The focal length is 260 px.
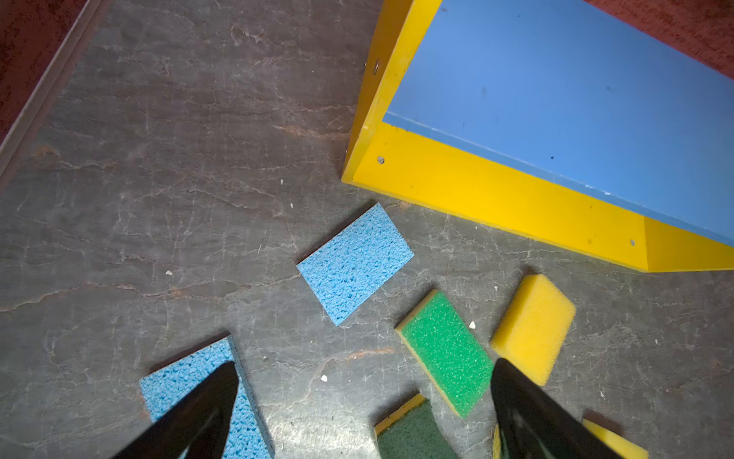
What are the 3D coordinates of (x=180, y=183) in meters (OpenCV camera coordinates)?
(-0.198, -0.044, 0.278)

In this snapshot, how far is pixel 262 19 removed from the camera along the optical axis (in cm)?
33.9

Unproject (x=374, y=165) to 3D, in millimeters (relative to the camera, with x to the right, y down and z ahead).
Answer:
(13, -73, 326)

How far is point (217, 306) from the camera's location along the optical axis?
26.5 centimetres

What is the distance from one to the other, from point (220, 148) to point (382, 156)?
191mm

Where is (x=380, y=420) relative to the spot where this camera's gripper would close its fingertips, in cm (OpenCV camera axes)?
(1.7, 14.8, 18.7)

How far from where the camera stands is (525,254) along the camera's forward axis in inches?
14.56

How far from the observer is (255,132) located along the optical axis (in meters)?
0.308

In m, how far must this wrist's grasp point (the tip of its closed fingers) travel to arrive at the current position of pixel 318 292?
0.191

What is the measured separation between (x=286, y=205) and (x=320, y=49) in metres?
0.211

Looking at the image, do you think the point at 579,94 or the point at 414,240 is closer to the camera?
the point at 579,94

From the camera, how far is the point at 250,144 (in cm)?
30.4

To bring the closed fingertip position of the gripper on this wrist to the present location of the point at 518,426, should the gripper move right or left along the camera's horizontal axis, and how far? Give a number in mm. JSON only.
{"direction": "right", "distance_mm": 48}

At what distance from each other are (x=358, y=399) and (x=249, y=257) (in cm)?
18.7

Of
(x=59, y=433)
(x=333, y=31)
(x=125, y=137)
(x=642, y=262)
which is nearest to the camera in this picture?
(x=59, y=433)

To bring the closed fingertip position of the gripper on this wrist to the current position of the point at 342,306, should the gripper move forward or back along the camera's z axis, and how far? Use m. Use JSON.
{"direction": "forward", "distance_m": 0.188}

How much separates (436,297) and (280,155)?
244 millimetres

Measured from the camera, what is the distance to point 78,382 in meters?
0.228

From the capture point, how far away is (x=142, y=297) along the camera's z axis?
25.1 centimetres

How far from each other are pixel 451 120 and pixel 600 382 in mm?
415

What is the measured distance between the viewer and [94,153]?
0.264 metres

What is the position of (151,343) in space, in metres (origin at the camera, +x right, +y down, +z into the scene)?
(-0.202, 0.104, 0.246)

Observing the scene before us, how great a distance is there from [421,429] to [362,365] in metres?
0.084

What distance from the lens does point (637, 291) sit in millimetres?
408

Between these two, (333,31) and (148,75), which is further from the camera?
(333,31)

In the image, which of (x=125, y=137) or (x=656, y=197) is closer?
(x=656, y=197)

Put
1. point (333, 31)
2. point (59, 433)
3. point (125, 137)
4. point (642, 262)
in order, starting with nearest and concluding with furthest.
point (59, 433), point (125, 137), point (333, 31), point (642, 262)
